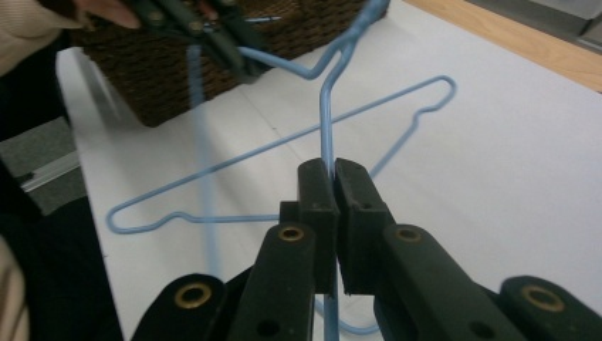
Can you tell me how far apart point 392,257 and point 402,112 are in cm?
29.9

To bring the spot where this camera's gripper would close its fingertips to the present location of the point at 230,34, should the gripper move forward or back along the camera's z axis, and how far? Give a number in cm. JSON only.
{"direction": "forward", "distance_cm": 9.0}

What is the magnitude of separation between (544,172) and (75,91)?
55.5 cm

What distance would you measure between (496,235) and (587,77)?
27.4cm

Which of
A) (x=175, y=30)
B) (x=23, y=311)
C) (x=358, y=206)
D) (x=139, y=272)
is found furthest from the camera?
(x=23, y=311)

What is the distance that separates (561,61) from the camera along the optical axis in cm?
38.8

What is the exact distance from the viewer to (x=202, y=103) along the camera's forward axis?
1.244ft

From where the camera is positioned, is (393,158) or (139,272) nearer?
(139,272)

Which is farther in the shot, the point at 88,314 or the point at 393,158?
the point at 88,314

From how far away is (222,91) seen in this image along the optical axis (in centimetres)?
38.4

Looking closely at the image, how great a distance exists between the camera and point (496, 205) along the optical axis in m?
0.263

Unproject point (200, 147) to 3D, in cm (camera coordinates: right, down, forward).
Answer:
(-10.9, -2.5, 33.9)

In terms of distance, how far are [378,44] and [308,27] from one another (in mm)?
97

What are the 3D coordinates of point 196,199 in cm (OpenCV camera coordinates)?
(-10.0, 2.9, 29.9)

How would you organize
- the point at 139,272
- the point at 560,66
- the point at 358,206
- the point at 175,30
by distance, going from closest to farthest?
the point at 358,206 < the point at 175,30 < the point at 139,272 < the point at 560,66

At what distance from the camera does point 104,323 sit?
342mm

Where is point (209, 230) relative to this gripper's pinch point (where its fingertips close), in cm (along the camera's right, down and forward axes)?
(-9.1, 4.8, 16.5)

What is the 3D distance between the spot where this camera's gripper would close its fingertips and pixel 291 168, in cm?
19.8

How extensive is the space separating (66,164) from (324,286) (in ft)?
4.928

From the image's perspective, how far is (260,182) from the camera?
303mm

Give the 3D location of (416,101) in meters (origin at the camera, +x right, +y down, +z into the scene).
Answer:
(0.130, -0.077, 0.346)

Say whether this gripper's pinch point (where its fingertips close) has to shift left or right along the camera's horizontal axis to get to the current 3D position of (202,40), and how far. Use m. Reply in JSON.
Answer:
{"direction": "left", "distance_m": 0.069}

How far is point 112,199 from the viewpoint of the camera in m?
0.309

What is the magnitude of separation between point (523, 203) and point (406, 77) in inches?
7.40

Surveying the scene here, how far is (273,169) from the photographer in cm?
31.1

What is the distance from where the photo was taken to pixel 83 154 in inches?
13.78

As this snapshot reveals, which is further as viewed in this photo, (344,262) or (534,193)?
(534,193)
